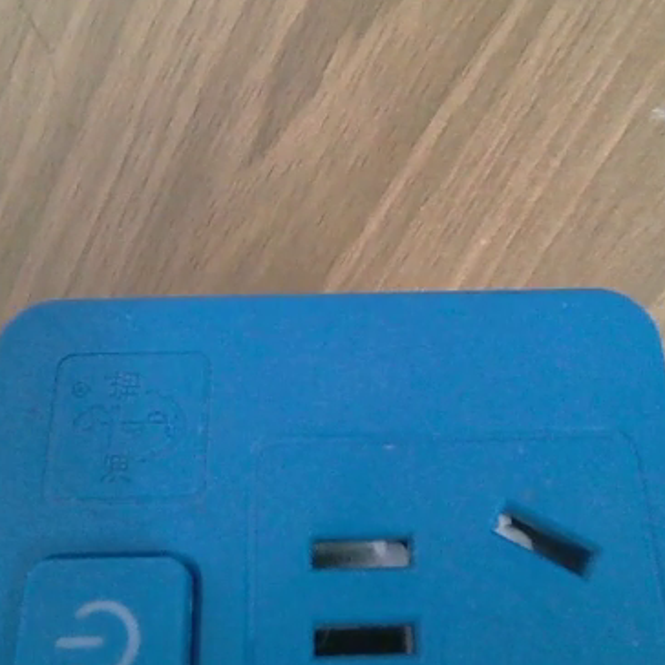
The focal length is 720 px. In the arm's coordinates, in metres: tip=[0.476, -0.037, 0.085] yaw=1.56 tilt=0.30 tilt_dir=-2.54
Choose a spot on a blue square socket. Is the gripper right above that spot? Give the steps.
Blue square socket: at (338, 461)
Spot straight below the gripper: (392, 467)
Error right in the picture: about 0.007 m (as if seen from straight overhead; perspective puts the point's pixel left of the landing spot)
Error up in the picture: about 0.034 m
Picture right, in the arm's axes = (cos(yaw), sin(yaw)) = (cos(1.56), sin(1.56)) = (0.011, 1.000)
Picture up, in the arm's axes = (-sin(yaw), cos(yaw)) = (-1.000, 0.011)
Move = error right * picture right + error up * picture up = 0.007 * (0.011, 1.000) + 0.034 * (-1.000, 0.011) = (-0.034, 0.007) m
Goal = tip + move = (0.476, -0.037) + (-0.034, 0.007) = (0.442, -0.030) m
Length of the move = sqrt((-0.034)^2 + 0.007^2) = 0.035 m
Lined up (within 0.02 m)? 0.035 >= 0.02, so no
